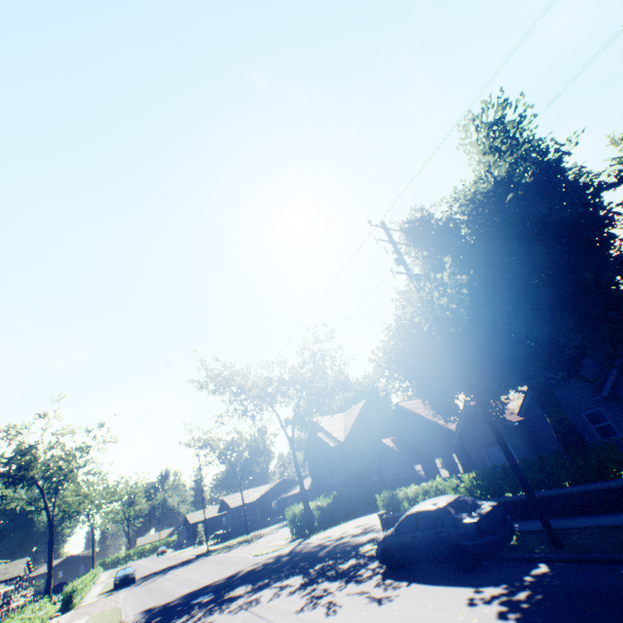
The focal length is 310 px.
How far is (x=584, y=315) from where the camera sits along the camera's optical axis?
9500 mm

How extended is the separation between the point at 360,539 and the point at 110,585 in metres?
39.7

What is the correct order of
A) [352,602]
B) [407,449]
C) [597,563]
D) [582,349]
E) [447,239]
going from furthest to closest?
1. [407,449]
2. [447,239]
3. [582,349]
4. [352,602]
5. [597,563]

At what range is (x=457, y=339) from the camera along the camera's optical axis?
38.4 feet

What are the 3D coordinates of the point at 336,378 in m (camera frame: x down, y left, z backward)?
(16.44, -6.12, -76.81)

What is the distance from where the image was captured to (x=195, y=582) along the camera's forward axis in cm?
2116

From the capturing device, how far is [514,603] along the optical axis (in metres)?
6.42

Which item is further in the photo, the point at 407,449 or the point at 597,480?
the point at 407,449

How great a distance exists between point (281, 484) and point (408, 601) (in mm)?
60355

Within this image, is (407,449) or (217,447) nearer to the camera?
(407,449)

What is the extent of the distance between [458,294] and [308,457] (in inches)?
1604

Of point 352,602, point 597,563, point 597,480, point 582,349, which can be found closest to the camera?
point 597,563

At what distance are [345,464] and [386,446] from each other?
374 inches

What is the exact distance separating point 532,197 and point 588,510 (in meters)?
10.1

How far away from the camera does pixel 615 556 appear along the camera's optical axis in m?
6.74

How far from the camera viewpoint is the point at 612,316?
9.02 m

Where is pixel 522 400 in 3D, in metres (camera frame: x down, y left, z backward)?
(5.77, -13.66, -20.19)

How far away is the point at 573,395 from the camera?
18297 mm

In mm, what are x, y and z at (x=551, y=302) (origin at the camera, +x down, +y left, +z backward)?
(-274, -7113, -9234)

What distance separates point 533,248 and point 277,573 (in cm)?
1862

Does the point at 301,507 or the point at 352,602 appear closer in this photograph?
the point at 352,602

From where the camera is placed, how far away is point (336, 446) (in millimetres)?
36000

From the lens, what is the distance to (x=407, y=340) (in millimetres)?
14906
